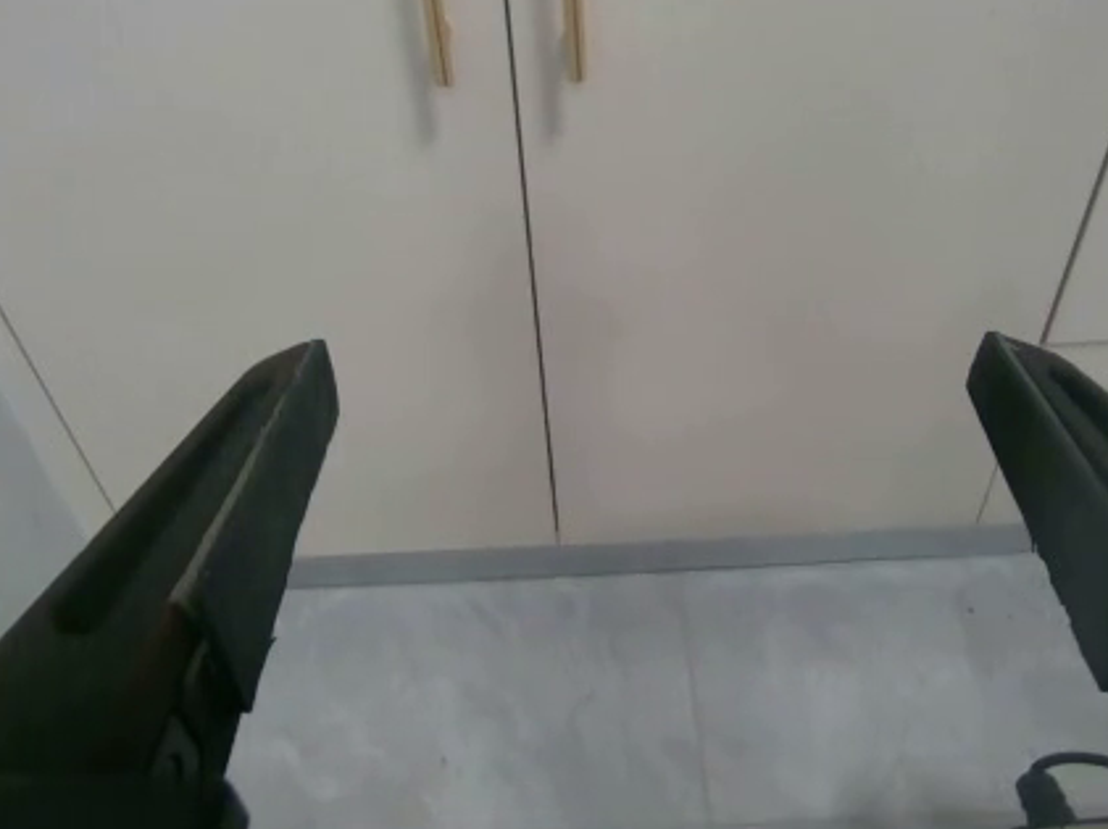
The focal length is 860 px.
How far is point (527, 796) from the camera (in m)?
0.755
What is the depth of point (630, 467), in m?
0.772
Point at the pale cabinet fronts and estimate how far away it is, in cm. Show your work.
Pixel: (811, 185)
Edges: (538, 231), (1075, 231)
Span in the image = 1075 - 538 = 537 px
Physical span ≈ 40.1 cm
Depth = focal length × physical span / span in the image = 860 × 40.1 / 537 = 64.2 cm
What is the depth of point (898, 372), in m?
0.716
